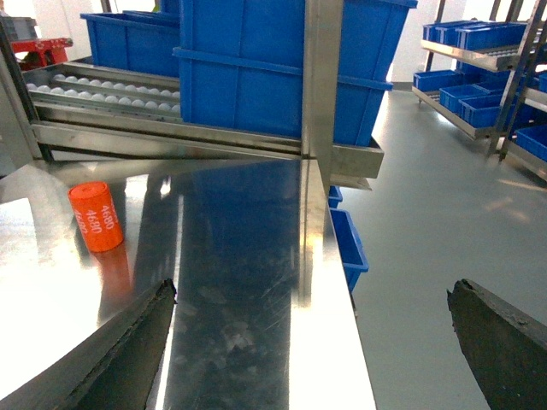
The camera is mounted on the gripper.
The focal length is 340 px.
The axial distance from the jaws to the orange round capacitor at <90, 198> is 28.9 cm.
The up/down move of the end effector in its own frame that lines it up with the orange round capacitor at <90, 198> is 12.5 cm down.
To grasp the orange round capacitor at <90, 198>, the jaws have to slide left.
